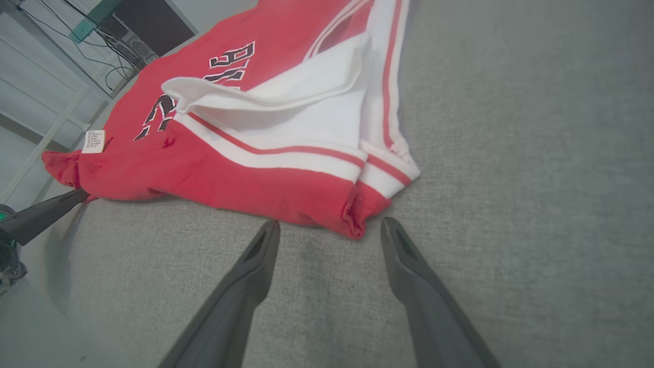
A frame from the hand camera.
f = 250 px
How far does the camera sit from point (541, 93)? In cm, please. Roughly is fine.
Point (541, 93) sits about 9cm away.
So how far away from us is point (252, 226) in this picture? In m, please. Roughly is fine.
Somewhere near 0.13m.
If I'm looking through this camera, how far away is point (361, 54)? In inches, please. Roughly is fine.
Looks like 5in.
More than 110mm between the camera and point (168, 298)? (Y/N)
Y
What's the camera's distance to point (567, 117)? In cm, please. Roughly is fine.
Around 8cm.
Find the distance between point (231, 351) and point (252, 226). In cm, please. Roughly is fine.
My estimate is 8cm.
